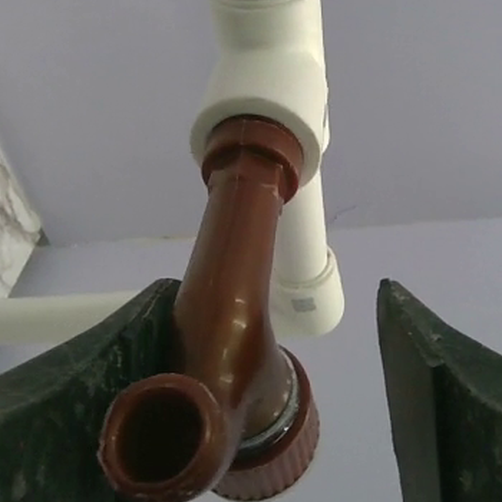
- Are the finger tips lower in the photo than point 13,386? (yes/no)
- no
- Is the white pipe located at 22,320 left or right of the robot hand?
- left
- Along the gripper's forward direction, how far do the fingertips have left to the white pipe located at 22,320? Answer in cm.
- 6.7 centimetres
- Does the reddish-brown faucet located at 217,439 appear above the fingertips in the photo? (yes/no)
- no
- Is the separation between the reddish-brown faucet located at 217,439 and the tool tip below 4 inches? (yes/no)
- yes
